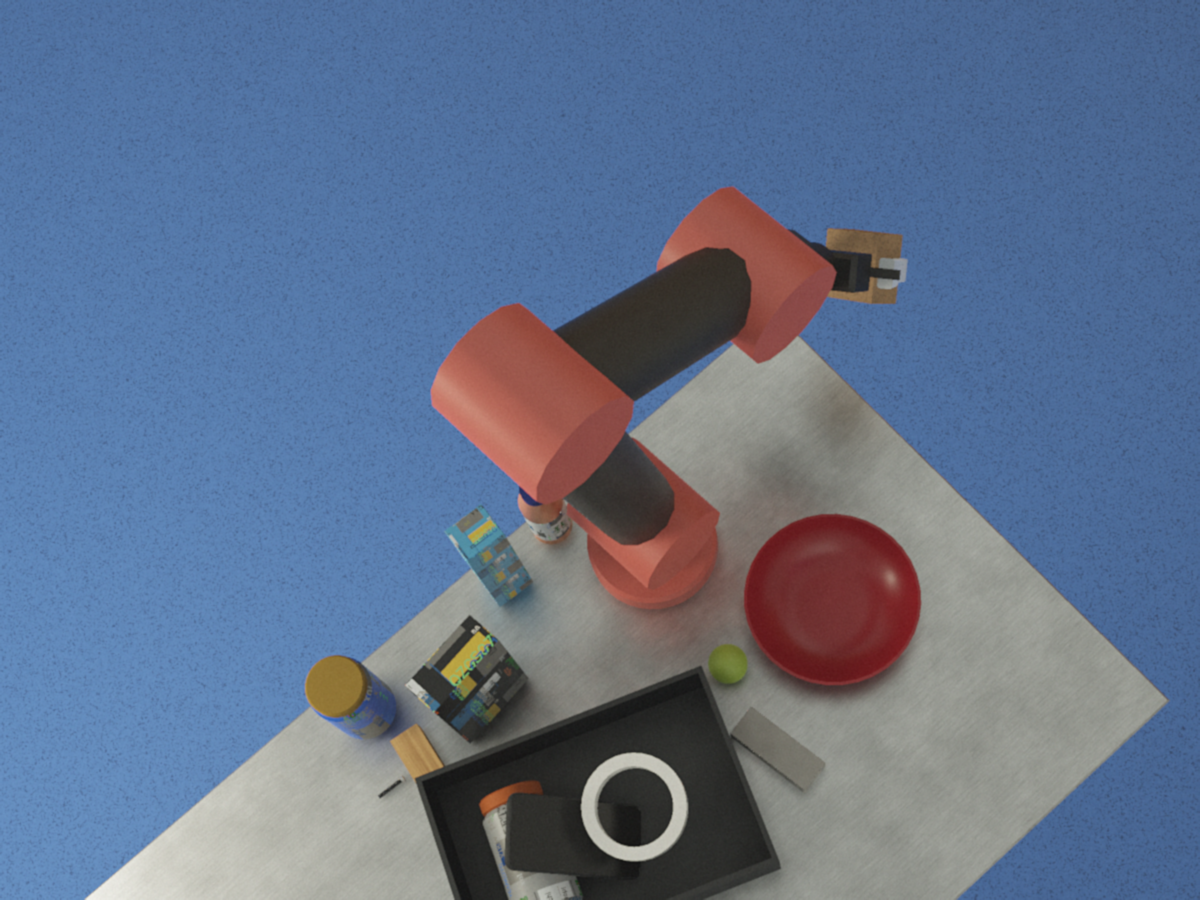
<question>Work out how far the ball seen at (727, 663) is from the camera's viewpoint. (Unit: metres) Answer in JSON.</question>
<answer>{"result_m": 1.73}</answer>
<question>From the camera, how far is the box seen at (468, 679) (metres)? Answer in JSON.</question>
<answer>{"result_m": 1.62}</answer>
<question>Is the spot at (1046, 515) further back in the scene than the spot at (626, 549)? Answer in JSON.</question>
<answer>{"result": true}</answer>
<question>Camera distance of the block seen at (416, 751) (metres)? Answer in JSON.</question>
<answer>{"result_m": 1.75}</answer>
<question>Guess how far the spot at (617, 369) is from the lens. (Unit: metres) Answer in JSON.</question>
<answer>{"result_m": 1.29}</answer>
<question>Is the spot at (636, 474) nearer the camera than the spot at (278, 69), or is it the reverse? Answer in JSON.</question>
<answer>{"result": "spot at (636, 474)"}</answer>
